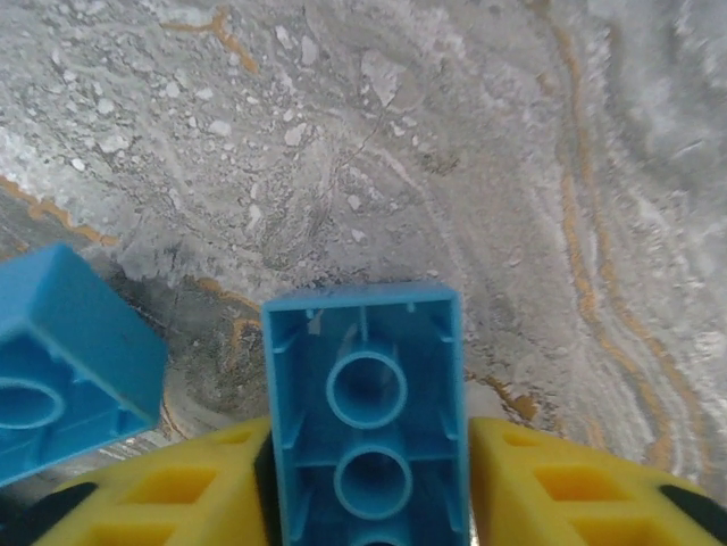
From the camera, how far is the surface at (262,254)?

94 millimeters

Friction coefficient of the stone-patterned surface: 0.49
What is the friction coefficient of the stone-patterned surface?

The friction coefficient of the surface is 0.49.

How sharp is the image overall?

Somewhat soft and slightly blurry.

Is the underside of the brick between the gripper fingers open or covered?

Its underside is open, showing the hollow inside.

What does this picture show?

A gripper with yellow fingers is at a blue toy brick, with another blue brick to the left, over a grey stone-patterned surface with orange-brown veins.

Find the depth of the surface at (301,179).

93 millimeters

